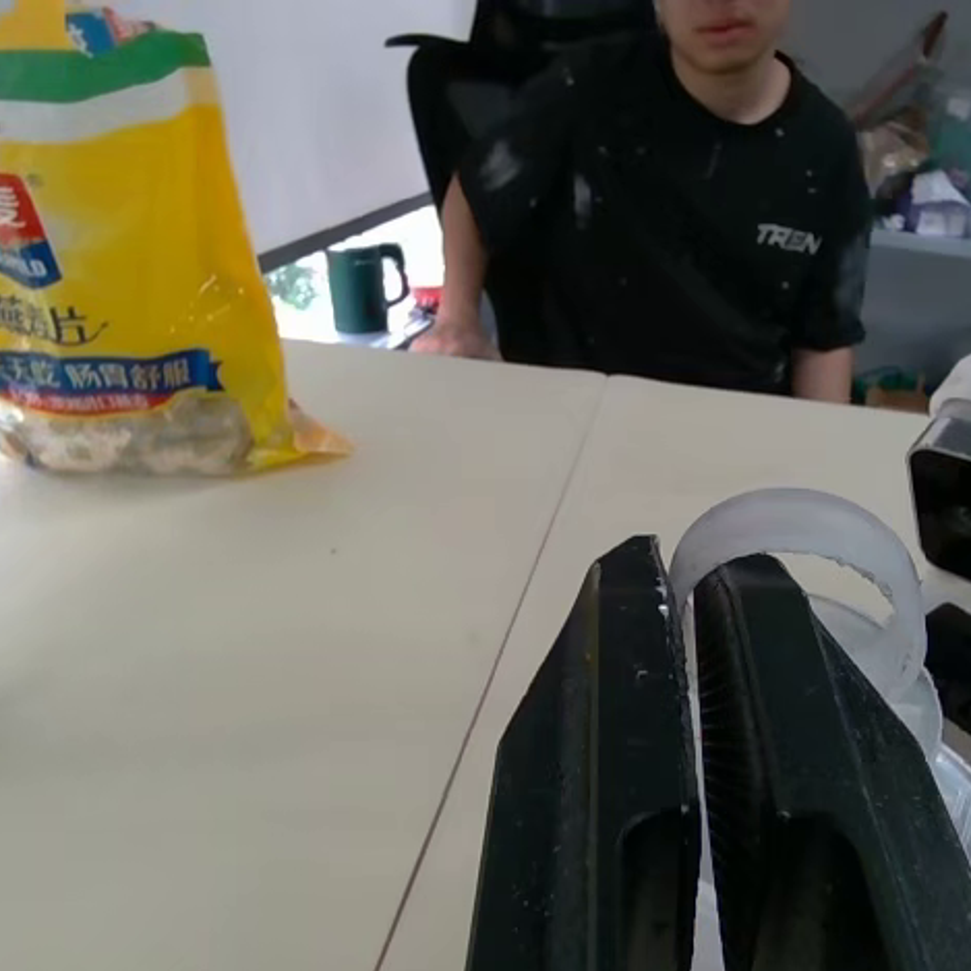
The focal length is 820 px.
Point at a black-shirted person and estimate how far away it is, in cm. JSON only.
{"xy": [655, 195], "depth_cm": 92.6}
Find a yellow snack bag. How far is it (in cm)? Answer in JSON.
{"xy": [87, 249], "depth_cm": 41.8}
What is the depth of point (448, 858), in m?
0.311
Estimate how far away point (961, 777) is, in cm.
13.5
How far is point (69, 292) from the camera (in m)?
0.423
